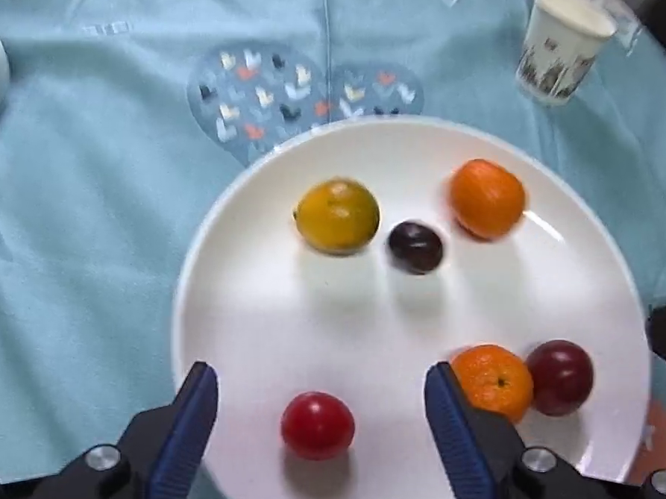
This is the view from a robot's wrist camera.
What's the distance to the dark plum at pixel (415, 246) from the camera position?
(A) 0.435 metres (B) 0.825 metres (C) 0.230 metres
(C)
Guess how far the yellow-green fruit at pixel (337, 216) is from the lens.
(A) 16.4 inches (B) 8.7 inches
(B)
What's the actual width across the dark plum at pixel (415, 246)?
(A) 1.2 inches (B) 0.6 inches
(A)
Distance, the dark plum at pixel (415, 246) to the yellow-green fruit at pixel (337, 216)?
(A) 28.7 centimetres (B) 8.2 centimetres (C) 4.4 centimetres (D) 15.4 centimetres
(C)
